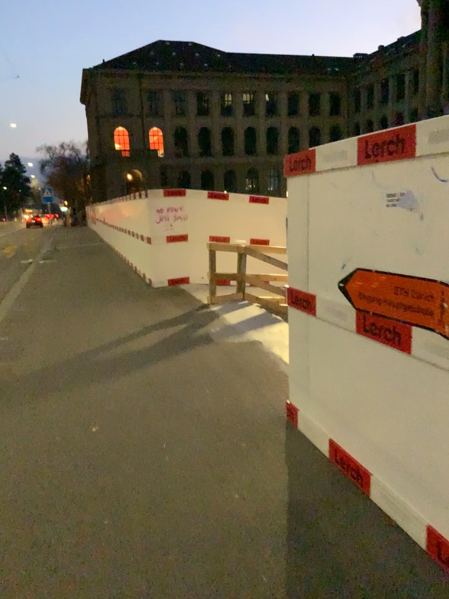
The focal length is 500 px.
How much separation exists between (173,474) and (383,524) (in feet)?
4.45

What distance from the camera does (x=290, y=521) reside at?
2.78 meters

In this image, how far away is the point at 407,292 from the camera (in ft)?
8.11

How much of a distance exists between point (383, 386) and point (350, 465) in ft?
2.36

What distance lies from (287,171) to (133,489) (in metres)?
2.37

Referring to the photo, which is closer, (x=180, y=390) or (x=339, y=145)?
(x=339, y=145)

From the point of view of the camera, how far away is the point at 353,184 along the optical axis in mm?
2875

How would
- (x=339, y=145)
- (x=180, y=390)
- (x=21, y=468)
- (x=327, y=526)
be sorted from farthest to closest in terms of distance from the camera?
(x=180, y=390) → (x=21, y=468) → (x=339, y=145) → (x=327, y=526)

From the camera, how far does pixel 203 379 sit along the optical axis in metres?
4.97

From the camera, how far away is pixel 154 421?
416 centimetres

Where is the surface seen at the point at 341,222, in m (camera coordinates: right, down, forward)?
(0.72, -0.43, 3.06)

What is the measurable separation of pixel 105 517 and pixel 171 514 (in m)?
0.38

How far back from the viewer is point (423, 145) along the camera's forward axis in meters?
2.29

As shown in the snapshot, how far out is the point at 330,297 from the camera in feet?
10.8

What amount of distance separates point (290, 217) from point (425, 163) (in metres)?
1.38

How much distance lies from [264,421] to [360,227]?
1917 mm

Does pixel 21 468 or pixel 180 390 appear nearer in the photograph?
pixel 21 468

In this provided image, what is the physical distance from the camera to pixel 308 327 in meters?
3.63

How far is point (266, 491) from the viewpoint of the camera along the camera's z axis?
10.2 feet

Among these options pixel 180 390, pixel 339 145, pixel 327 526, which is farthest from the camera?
pixel 180 390

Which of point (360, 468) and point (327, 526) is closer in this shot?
point (327, 526)

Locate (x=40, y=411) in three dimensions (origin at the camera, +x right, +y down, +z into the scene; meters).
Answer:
(-1.67, 1.08, 4.52)

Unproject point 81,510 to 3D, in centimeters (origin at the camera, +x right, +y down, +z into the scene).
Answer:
(-85, 130, 298)
